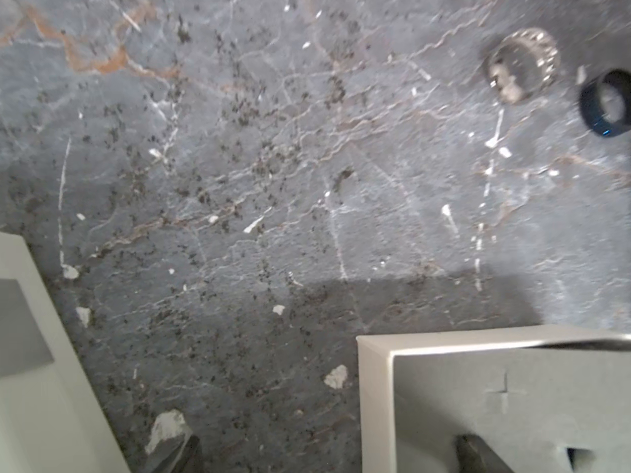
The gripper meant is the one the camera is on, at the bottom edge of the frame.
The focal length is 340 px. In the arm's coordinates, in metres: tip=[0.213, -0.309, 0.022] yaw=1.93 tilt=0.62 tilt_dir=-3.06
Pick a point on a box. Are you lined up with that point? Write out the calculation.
Box: pixel (376, 450)
Going straight down, the gripper lands at: (324, 444)
Offset right in the image ~ 0.011 m
Offset up in the image ~ 0.003 m
Image right, in the arm's axes = (cos(yaw), sin(yaw)) = (cos(1.93), sin(1.93)) = (-0.352, 0.936)
Image up, in the arm's axes = (-sin(yaw), cos(yaw)) = (-0.936, -0.352)
Move = offset right * image right + offset up * image up = 0.011 * (-0.352, 0.936) + 0.003 * (-0.936, -0.352) = (-0.007, 0.009) m
New position = tip + move = (0.213, -0.309) + (-0.007, 0.009) = (0.206, -0.300) m
Distance to move = sqrt((-0.007)**2 + 0.009**2) = 0.011 m
Lined up (within 0.02 m)? 0.011 < 0.02, so yes
